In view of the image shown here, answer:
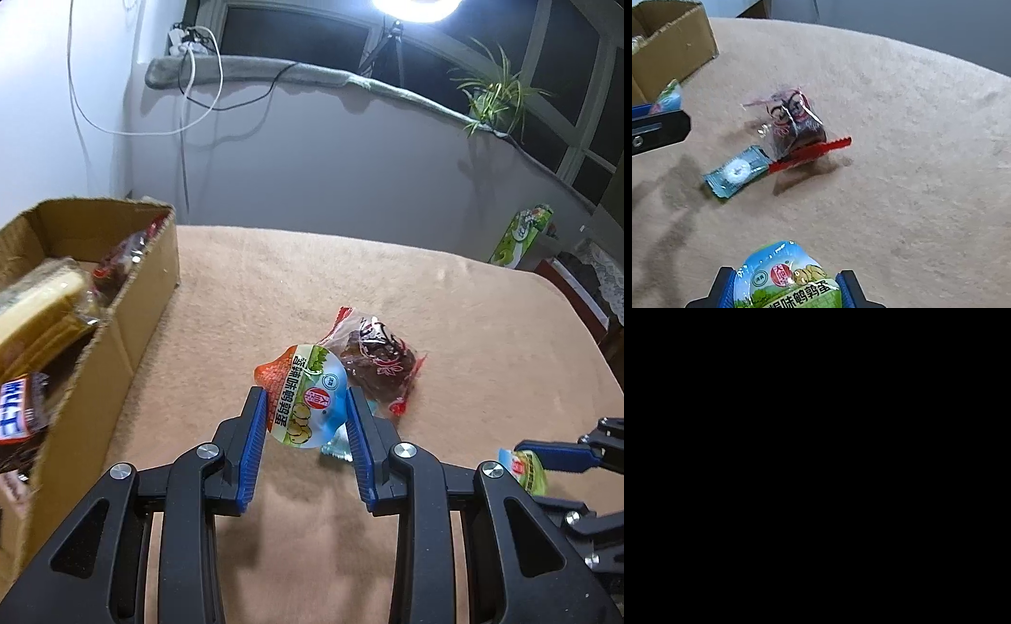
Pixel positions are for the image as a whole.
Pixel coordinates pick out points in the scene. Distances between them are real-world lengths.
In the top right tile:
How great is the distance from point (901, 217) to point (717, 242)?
113 mm

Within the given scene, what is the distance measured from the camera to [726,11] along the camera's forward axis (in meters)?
0.621

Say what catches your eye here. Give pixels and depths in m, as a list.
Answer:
- tan cloth (950, 186): 0.186 m
- small teal sachet (738, 173): 0.193 m
- green quail egg cup (794, 307): 0.098 m

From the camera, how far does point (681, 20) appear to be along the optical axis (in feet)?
0.785

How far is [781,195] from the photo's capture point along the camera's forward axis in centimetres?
18.7

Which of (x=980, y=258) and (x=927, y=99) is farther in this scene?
(x=927, y=99)

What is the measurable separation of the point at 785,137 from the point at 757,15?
0.728 meters

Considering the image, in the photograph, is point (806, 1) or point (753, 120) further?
point (806, 1)

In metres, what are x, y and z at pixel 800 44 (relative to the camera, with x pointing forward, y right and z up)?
(0.297, -0.019, 0.115)

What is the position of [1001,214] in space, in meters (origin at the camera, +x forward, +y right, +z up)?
(0.172, 0.123, -0.035)

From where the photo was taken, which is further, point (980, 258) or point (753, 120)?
point (753, 120)

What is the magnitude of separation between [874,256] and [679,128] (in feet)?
0.427

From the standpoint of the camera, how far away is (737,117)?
0.765 ft

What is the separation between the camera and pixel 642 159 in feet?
0.694

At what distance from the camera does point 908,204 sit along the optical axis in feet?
0.588

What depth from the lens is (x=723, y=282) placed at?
0.096 m

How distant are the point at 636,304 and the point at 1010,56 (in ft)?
2.531

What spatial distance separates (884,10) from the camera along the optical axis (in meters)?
0.654
